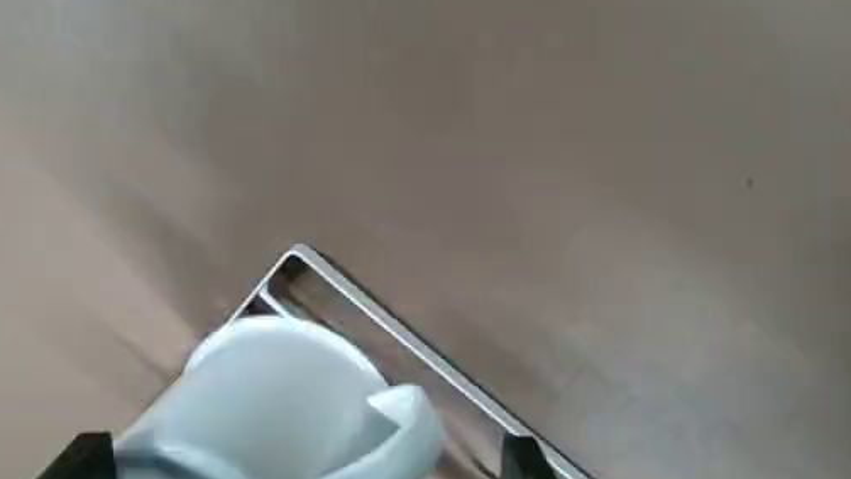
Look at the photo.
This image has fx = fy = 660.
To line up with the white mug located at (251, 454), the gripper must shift left.
